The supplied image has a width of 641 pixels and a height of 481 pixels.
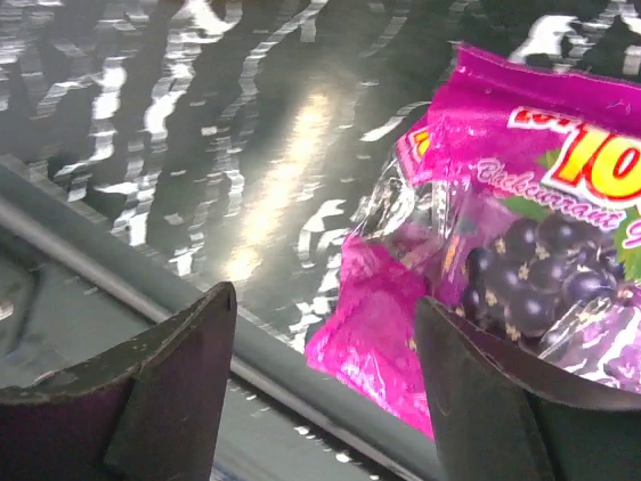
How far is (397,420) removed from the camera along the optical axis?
0.799 feet

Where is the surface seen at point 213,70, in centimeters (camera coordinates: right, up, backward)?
(-5.5, 8.8, -23.2)

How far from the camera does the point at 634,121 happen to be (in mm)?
140

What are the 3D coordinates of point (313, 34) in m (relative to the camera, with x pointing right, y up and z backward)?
(-0.004, 0.099, -0.215)

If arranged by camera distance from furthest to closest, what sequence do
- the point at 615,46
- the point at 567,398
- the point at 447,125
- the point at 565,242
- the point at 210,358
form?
the point at 615,46
the point at 447,125
the point at 565,242
the point at 210,358
the point at 567,398

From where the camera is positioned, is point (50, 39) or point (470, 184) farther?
point (50, 39)

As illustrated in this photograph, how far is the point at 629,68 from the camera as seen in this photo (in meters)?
0.185

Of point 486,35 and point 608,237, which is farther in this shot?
point 486,35

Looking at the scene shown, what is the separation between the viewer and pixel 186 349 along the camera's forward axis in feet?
0.323

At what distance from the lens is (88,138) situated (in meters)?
0.259

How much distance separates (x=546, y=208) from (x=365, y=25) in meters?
0.124

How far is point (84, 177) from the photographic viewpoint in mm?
265

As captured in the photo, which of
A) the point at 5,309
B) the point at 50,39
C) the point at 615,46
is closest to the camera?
the point at 615,46

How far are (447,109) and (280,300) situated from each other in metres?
0.136

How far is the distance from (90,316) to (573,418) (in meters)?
0.290

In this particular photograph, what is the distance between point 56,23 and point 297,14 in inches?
5.53

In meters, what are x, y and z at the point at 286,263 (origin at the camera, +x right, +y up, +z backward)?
(-0.018, -0.013, -0.242)

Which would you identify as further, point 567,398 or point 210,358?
point 210,358

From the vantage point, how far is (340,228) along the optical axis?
0.230m

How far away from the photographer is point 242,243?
246mm

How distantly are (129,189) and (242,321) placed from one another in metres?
0.100

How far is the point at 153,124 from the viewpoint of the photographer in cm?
24.7

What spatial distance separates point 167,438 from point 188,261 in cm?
18.0
